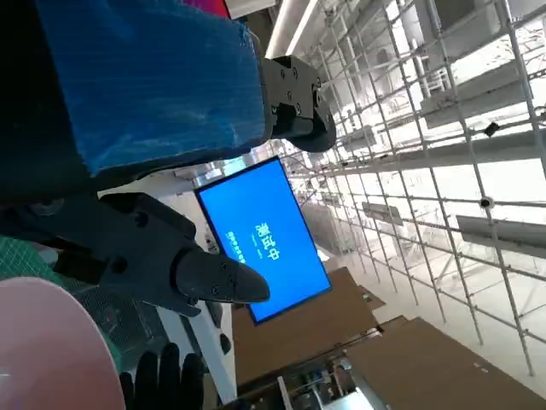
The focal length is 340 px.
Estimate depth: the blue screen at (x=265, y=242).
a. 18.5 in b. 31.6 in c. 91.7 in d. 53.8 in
d
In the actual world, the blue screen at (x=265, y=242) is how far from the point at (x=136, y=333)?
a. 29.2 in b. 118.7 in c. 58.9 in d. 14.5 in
a
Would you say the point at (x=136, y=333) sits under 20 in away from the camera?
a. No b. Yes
a
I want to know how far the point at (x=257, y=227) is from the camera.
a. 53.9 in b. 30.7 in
a
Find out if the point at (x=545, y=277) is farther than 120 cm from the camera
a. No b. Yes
b
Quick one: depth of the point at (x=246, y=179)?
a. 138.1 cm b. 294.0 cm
a
